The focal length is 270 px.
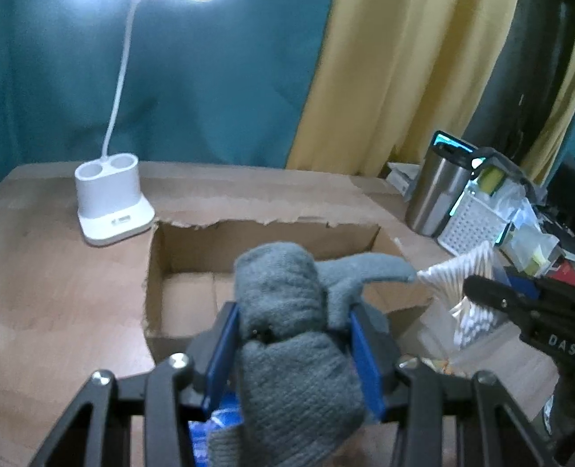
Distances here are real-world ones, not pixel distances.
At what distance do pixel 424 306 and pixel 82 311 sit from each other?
33.4 centimetres

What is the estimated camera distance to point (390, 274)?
0.130 m

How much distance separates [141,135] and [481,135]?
3.717ft

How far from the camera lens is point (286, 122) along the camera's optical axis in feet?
1.589

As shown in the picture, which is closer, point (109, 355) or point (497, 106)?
point (109, 355)

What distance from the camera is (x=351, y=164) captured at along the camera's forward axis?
58.1cm

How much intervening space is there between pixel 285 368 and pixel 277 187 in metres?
0.420

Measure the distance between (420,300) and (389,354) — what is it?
0.202m

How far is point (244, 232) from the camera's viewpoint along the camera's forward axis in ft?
0.889

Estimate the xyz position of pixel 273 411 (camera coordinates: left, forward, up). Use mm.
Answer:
(5, 79, -61)

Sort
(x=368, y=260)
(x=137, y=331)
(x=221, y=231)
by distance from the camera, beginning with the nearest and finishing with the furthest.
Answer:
1. (x=368, y=260)
2. (x=137, y=331)
3. (x=221, y=231)

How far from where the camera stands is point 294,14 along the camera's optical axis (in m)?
0.337

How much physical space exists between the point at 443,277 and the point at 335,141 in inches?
15.58

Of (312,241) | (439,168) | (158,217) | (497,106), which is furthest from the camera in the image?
(497,106)

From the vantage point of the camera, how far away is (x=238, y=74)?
0.395m

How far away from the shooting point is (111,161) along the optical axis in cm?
29.7

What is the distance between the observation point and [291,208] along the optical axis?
1.436ft

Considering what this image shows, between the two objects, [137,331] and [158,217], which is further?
[158,217]

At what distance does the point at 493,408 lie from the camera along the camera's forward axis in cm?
4.8

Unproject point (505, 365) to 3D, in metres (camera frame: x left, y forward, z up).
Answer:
(-0.299, 0.250, -0.178)

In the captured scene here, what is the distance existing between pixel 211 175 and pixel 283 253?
39.6 centimetres

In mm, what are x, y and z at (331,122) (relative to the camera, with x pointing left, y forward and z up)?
(-84, 493, 215)

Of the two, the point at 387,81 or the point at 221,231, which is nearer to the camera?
the point at 221,231
